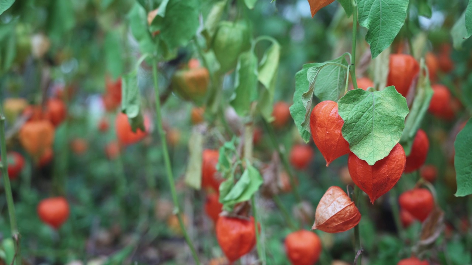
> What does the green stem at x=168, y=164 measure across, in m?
0.005m
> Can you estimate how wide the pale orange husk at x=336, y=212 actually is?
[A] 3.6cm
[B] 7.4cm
A
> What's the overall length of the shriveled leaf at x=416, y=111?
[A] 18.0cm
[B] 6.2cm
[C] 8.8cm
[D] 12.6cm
C
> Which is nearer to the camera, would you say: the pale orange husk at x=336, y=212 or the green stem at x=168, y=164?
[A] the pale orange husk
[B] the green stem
A
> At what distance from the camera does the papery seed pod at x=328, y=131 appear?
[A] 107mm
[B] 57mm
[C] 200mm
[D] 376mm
D
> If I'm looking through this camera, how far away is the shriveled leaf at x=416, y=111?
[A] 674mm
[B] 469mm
B
